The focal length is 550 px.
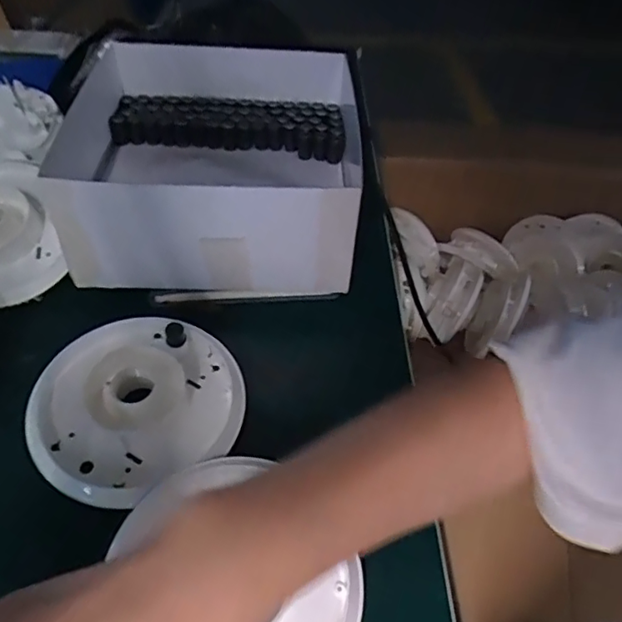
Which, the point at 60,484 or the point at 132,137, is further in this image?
the point at 132,137

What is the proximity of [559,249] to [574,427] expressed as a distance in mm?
732

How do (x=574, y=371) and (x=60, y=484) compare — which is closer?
(x=574, y=371)

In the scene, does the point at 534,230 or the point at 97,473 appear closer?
the point at 97,473

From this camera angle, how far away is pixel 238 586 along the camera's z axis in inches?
6.75

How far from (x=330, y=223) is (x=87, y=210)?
15.3 centimetres

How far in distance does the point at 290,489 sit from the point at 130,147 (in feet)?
1.20

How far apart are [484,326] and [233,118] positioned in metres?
0.46

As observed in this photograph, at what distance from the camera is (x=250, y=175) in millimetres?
443

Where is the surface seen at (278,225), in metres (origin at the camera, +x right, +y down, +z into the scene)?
(-0.020, -0.054, 0.347)

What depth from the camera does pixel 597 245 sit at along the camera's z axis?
0.88m

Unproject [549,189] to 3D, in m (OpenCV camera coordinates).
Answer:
(0.420, -0.213, 0.963)

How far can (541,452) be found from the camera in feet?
0.78

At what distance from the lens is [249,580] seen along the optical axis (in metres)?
0.17

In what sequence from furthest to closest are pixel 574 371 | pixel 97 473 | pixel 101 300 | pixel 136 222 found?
pixel 101 300 > pixel 136 222 > pixel 97 473 > pixel 574 371

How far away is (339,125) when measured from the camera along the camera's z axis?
0.47m

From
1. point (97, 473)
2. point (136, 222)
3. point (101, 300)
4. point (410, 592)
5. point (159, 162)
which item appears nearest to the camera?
point (410, 592)

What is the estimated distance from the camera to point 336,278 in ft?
1.29

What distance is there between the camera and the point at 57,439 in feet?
1.05

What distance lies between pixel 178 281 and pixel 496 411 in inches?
9.35

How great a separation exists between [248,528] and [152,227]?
22.5 centimetres

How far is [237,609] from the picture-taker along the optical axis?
0.17 m

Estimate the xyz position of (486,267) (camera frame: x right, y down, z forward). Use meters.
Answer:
(0.260, -0.065, 0.812)
